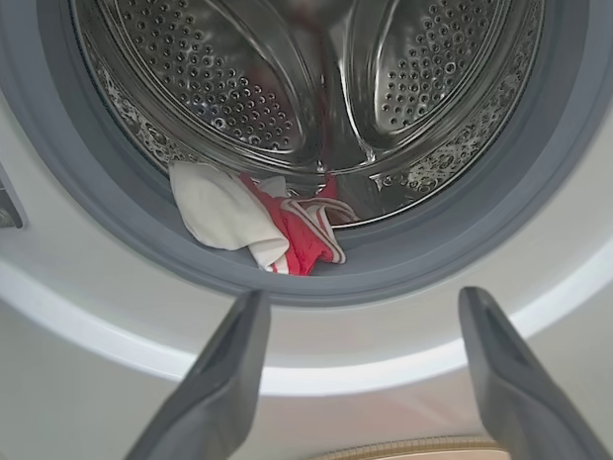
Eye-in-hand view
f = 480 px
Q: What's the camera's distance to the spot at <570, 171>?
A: Around 29 cm.
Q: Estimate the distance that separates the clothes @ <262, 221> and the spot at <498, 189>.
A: Around 16 cm.
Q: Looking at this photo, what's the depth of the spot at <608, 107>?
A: Around 26 cm.
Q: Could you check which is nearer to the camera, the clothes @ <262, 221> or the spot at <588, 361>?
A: The clothes @ <262, 221>.
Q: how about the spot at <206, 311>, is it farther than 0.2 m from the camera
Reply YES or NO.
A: YES.
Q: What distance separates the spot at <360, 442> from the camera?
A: Around 42 cm.
